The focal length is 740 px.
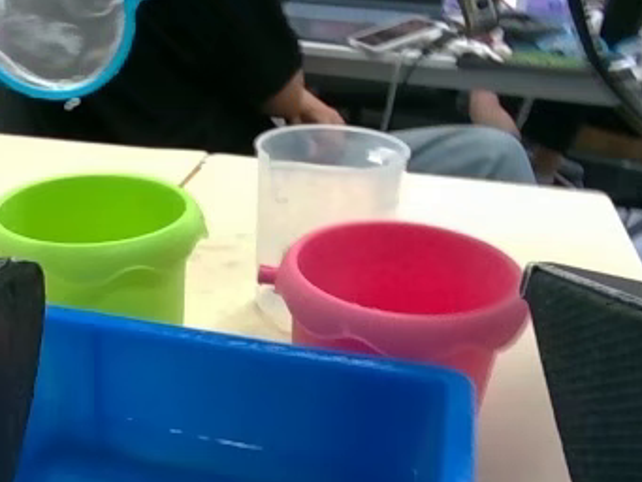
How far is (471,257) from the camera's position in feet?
1.285

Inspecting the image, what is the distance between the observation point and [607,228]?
0.673m

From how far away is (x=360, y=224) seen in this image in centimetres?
40.5

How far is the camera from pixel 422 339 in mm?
317

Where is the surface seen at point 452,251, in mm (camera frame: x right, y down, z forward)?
(67, 6, 398)

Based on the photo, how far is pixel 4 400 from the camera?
0.077 metres

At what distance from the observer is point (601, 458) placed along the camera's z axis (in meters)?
0.083

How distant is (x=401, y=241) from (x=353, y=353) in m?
0.100

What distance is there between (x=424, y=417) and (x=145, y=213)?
22.2 centimetres

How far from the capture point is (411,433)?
0.299m

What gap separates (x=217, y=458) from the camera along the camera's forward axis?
31.9 cm

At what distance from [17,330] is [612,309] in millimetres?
66

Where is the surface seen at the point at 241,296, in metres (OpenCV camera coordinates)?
(-0.056, 0.038, 0.511)

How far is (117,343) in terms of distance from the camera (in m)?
0.311

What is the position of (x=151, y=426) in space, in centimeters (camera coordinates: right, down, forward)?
(-7.5, 8.2, 32.0)
